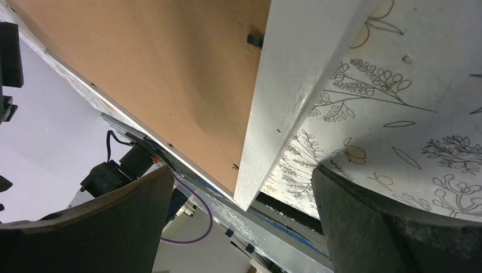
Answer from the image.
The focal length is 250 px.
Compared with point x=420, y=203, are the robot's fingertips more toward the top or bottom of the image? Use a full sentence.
The robot's fingertips are closer to the top edge than point x=420, y=203.
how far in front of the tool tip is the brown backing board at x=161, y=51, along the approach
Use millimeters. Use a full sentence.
Counting only the direction the gripper points, the brown backing board at x=161, y=51 is ahead of the jaw tips by 39 millimeters.
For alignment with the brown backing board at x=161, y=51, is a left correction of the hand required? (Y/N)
Y
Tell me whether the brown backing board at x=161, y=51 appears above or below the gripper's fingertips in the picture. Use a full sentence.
The brown backing board at x=161, y=51 appears above the gripper's fingertips in the picture.
